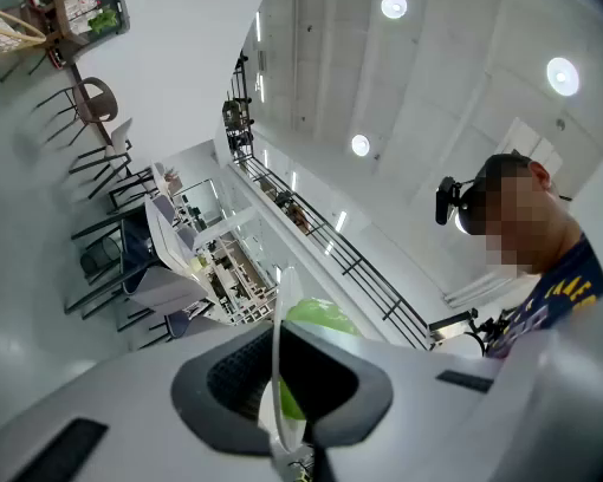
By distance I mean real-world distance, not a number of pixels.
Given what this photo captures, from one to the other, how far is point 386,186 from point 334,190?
1593mm

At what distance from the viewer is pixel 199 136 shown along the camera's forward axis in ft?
9.540

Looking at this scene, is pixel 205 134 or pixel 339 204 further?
pixel 339 204

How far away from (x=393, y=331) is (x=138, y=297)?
391.9cm

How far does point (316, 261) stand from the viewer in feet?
12.375

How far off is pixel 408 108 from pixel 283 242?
4452 mm

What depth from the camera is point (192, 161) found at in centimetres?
471.1

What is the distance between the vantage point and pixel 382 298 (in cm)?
357.8

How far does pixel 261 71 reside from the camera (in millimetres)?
5018

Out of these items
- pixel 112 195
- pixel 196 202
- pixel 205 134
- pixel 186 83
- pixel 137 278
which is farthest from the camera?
pixel 196 202

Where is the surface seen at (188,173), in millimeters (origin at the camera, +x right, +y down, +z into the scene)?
(-3619, -2226, 4874)

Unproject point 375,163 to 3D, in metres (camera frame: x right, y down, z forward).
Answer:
(2.216, -2.245, 4.922)

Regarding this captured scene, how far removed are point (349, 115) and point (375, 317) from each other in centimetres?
537.2

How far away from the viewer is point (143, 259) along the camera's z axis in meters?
1.069

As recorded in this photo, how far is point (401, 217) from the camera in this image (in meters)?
4.608

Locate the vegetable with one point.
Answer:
[321,317]

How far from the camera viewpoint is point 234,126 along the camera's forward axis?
15.283 ft

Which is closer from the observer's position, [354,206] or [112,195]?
[112,195]
